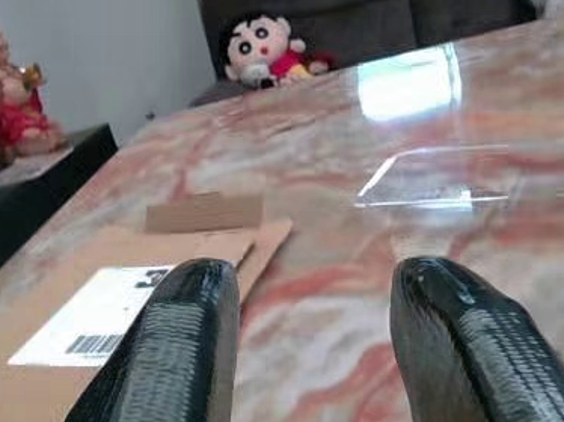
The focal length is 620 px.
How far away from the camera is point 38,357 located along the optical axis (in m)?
0.330

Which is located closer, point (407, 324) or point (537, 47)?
point (407, 324)

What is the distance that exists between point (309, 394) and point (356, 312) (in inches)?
2.53

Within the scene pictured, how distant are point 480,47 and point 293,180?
1.690 feet

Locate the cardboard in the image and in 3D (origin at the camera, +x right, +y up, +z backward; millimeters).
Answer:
(88,324), at (-115, -68, -352)

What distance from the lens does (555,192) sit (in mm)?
394

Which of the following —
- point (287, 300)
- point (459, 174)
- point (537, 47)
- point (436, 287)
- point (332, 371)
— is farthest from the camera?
point (537, 47)

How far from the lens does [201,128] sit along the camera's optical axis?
84.1 centimetres

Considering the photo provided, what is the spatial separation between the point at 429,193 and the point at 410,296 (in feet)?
1.195

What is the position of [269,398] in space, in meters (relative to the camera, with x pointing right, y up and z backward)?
(-0.006, -0.086, -0.272)

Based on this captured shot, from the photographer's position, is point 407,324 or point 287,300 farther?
point 287,300

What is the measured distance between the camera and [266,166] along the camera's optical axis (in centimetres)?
60.7

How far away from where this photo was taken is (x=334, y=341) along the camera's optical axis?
300mm

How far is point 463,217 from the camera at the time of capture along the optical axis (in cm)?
38.9

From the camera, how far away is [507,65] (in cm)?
76.9

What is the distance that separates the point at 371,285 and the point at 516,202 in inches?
4.83

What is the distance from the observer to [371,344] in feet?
0.953

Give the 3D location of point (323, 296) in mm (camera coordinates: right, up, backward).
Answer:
(24, -49, -343)
